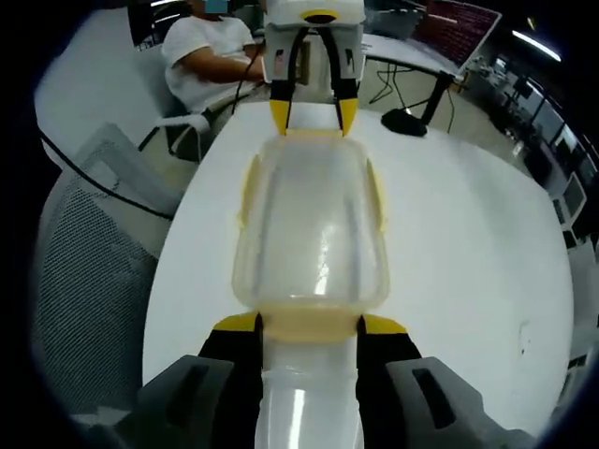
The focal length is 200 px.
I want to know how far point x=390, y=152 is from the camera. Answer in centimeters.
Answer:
Maybe 29.3 centimeters.
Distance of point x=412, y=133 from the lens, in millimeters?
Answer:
321 millimeters or so.
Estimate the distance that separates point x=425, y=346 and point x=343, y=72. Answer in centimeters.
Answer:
29.8 centimeters or so.
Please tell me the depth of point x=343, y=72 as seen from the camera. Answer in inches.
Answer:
It's 5.8 inches away.
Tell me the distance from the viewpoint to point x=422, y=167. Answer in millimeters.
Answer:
About 282 millimeters.
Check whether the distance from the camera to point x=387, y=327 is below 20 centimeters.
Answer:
yes
